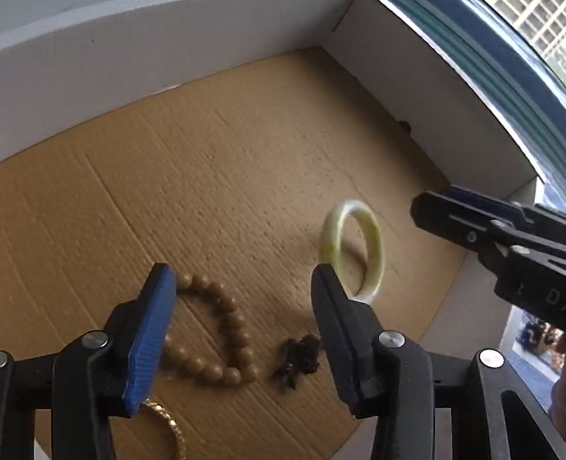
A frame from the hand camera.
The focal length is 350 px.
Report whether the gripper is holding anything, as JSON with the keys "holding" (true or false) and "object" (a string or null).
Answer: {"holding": false, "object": null}
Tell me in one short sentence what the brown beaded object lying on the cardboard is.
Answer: It looks like a beaded bracelet.
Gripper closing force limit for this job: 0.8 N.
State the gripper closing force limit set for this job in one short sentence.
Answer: The gripper closing force limit is 0.8 N.
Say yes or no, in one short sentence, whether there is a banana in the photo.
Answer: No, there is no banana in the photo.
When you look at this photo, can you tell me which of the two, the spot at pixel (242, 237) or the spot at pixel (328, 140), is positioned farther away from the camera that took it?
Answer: The spot at pixel (328, 140)
